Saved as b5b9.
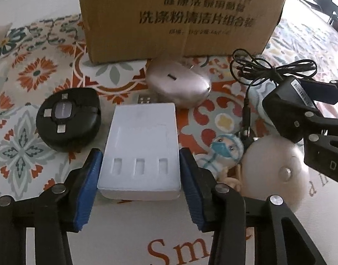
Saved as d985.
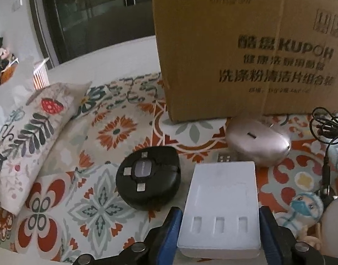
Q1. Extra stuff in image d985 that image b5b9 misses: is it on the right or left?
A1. Left

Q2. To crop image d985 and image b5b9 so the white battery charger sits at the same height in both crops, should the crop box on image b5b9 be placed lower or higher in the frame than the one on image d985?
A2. Higher

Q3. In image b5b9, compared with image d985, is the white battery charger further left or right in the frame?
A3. Left

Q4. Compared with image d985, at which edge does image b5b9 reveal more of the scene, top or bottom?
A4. Bottom

